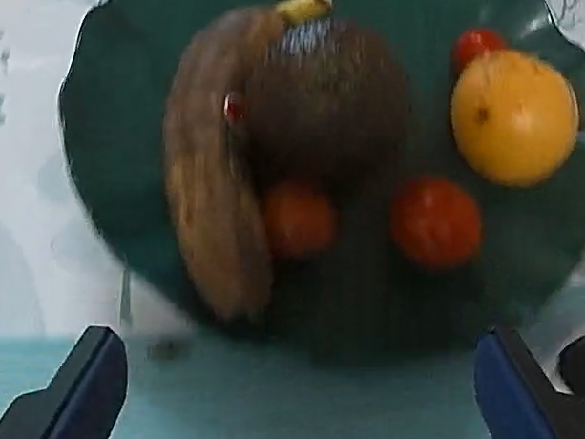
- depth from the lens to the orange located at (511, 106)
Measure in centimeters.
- 21.4cm or so.
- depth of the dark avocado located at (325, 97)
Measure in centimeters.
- 19.4cm or so.
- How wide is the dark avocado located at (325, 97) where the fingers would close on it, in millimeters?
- It's about 59mm across.
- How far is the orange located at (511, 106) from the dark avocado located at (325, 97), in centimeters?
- Around 7.6cm, point to point.
